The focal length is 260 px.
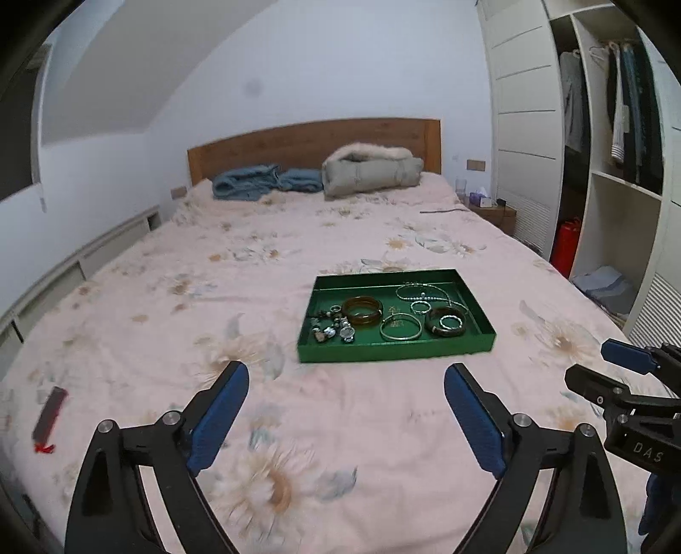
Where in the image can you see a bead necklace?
[419,292]

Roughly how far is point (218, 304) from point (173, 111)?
6.576 ft

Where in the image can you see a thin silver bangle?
(401, 327)

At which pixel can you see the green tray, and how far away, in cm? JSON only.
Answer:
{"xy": [396, 348], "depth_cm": 35.9}

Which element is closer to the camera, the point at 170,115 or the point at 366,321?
the point at 366,321

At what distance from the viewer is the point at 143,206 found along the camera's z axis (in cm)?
159.2

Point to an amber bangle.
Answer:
[362,311]

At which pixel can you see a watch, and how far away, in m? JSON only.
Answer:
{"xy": [347, 333], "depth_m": 0.416}

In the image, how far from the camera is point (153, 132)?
1.436 m

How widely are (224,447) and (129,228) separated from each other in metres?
2.042

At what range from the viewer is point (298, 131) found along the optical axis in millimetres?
1535

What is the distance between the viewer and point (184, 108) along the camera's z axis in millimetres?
1381

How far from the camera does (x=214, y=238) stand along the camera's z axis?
3.182ft

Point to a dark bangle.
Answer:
(447, 322)

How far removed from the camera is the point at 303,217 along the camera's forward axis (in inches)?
43.13

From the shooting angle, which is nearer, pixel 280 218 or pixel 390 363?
pixel 390 363

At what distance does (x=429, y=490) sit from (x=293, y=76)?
2090 millimetres

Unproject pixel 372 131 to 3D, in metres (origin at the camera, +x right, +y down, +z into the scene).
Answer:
(0.176, -1.069, 1.535)

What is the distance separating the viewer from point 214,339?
426 millimetres

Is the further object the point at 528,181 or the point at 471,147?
the point at 471,147

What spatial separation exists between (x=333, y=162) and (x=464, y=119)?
109.2cm

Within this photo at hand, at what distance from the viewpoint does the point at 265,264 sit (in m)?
0.688

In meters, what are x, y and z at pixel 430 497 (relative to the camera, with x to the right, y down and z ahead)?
(0.085, 0.209, 0.194)
